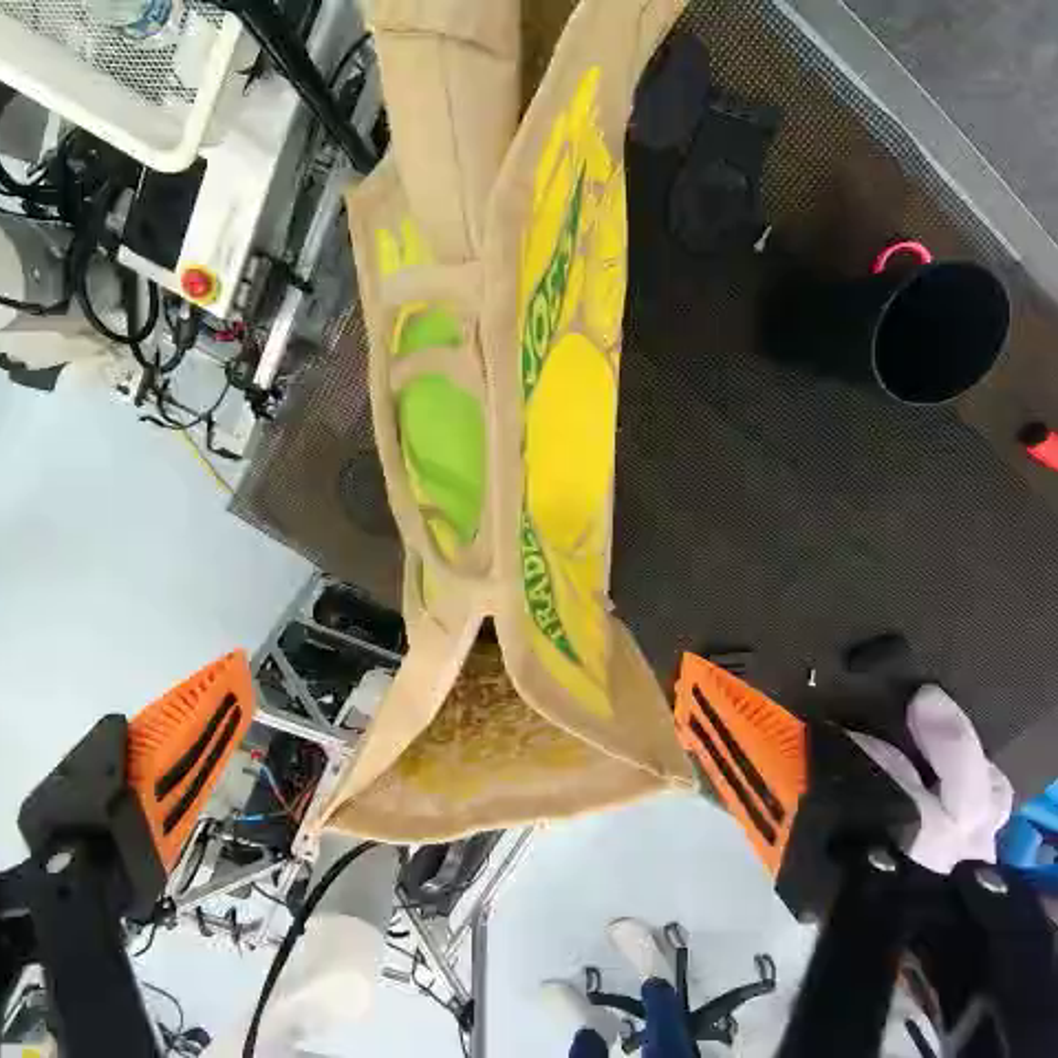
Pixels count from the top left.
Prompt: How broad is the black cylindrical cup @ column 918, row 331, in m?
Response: roughly 0.080 m

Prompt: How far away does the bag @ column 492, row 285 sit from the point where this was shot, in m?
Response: 0.217 m from the camera.

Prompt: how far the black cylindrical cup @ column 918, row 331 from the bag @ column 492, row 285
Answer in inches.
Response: I'd say 14.5 in.

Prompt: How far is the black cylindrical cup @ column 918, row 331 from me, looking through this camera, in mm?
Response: Roughly 385 mm.

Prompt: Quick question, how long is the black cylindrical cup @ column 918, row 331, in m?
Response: I'd guess 0.173 m.

